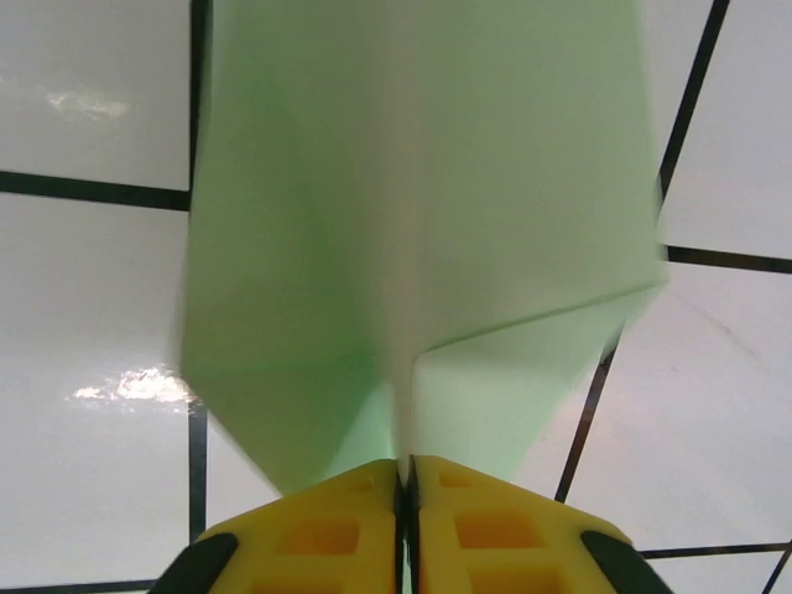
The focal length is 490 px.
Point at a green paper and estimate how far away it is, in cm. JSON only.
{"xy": [425, 203], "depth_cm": 10.3}
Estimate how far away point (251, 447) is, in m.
0.115
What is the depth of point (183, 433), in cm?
11.2
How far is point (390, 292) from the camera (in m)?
0.107
